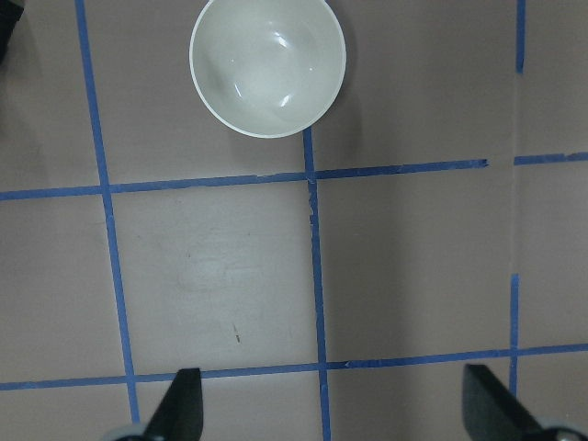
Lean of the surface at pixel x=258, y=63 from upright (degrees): 83
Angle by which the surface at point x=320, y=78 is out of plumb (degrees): 32
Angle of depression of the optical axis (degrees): 81
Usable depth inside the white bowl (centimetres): 6.1
